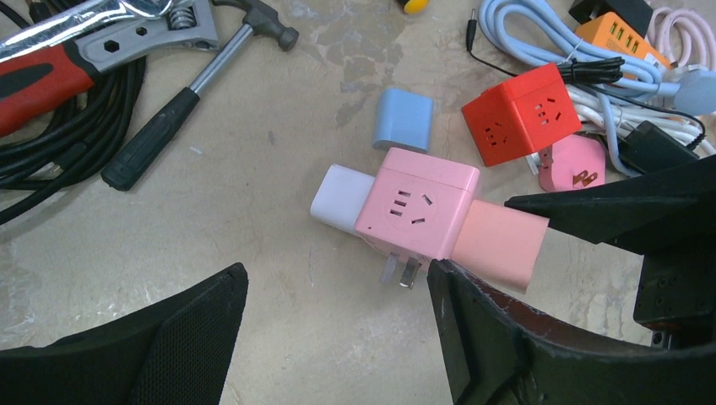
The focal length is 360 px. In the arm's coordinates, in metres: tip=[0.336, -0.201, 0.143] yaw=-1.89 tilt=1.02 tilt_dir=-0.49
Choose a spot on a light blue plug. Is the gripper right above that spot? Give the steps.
Light blue plug: pixel (404, 120)
Where the gripper would land: (303, 263)
Error right in the picture ≈ 0.069 m
Error up in the picture ≈ 0.108 m
Picture right, in the arm's axes = (cos(yaw), sin(yaw)) = (cos(-1.89), sin(-1.89)) = (-0.314, -0.949)
Picture up, in the arm's axes = (-sin(yaw), cos(yaw)) = (0.949, -0.314)
Move = error right · picture right + error up · picture up = 0.069 · (-0.314, -0.949) + 0.108 · (0.949, -0.314) = (0.081, -0.099) m
New position = tip + move = (0.336, -0.201) + (0.081, -0.099) = (0.417, -0.300) m
Length of the move = √(0.081² + (-0.099)²) = 0.128 m
Lined up (within 0.02 m)? 0.128 ≥ 0.02, so no
